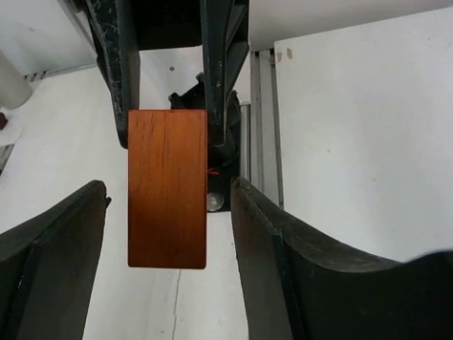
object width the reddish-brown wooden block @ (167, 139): 1.2 in.
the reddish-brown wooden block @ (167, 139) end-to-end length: 2.4 in.
